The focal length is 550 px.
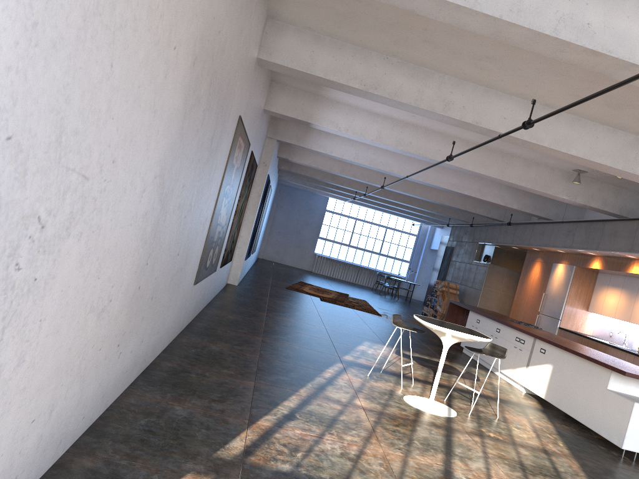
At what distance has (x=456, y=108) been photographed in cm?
710

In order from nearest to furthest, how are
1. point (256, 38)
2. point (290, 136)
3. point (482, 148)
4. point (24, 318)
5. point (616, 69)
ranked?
point (24, 318), point (616, 69), point (256, 38), point (482, 148), point (290, 136)

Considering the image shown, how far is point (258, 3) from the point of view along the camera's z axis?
18.6ft

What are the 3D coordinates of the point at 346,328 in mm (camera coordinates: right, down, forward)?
(59, 1477, 10625)

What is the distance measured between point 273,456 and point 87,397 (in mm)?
1266

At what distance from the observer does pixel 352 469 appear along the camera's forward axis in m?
3.88

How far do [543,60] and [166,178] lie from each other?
13.9 ft

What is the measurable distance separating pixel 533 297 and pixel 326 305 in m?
5.16

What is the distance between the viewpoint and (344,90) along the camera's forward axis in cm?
718

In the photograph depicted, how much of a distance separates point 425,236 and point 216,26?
2302 cm

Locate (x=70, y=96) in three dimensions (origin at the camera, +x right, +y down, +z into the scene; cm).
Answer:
(-94, -53, 191)

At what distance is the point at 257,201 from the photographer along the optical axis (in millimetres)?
12672

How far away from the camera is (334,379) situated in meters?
6.35

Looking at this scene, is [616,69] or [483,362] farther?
[483,362]

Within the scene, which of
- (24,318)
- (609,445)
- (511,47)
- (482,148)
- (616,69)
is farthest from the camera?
(482,148)

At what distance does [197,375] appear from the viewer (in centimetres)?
508

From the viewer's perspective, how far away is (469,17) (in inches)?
169

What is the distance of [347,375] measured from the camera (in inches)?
265

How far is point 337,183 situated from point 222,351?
12785 millimetres

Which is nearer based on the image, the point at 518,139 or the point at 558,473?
the point at 558,473

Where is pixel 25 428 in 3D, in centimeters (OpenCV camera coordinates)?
(-135, 75, 234)

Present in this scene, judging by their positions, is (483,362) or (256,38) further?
(483,362)

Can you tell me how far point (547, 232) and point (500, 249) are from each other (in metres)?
3.17
